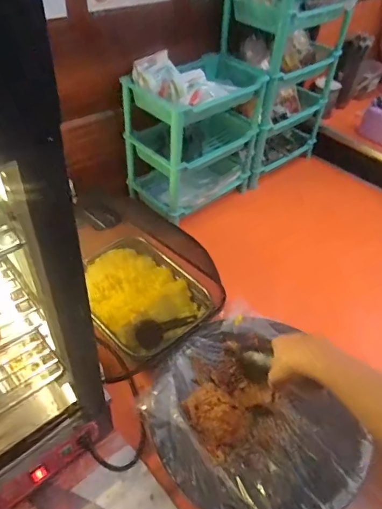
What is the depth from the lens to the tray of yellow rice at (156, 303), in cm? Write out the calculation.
Edge pixels: (99, 253), (180, 335)
Actual size across the line of sight ≈ 24.2 cm
Apparent size = sqrt((180 - 99)^2 + (335 - 253)^2) = 115 px
Focal length ≈ 390 px
Depth = focal length * actual size / apparent size = 390 * 24.2 / 115 = 82.1 cm
